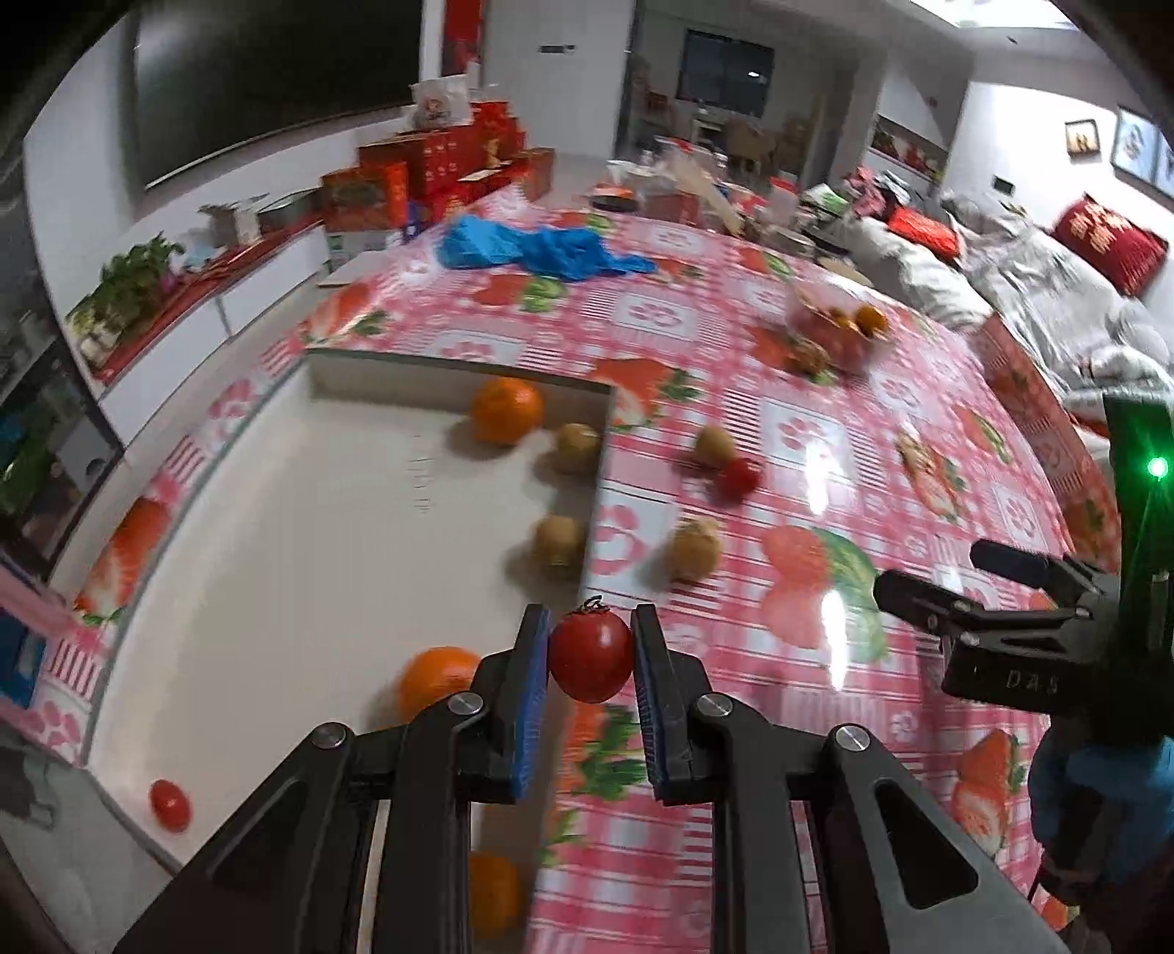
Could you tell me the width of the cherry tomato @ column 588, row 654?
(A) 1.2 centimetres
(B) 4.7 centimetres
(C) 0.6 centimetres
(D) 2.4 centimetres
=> (D) 2.4 centimetres
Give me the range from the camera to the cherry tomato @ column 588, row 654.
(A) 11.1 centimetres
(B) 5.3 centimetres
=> (A) 11.1 centimetres
